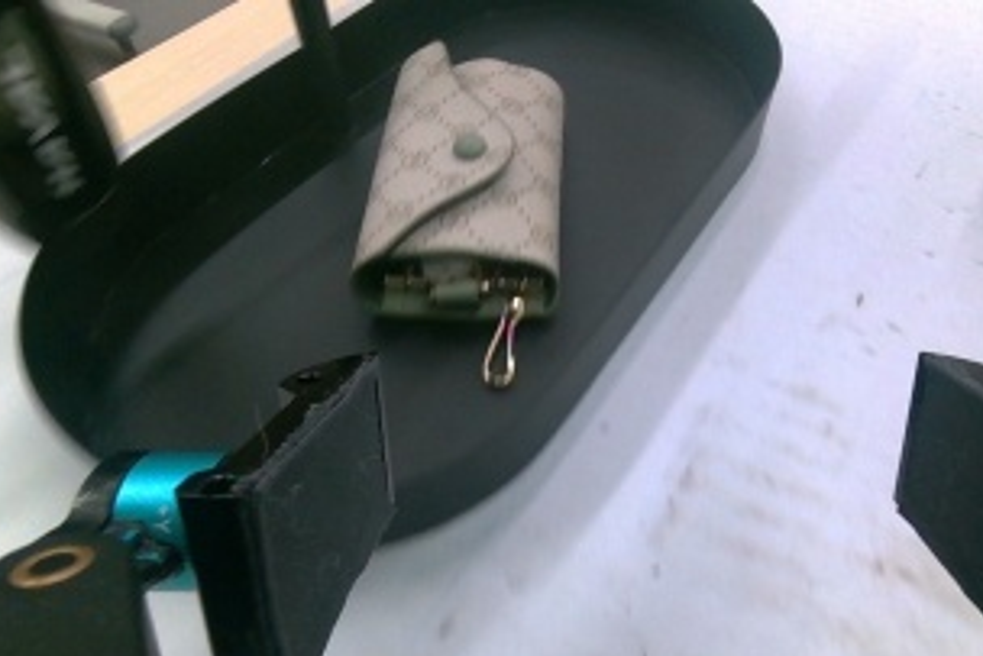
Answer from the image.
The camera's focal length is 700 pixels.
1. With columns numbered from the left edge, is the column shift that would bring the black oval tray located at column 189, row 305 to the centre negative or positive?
Positive
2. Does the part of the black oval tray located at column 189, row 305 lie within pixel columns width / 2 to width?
No
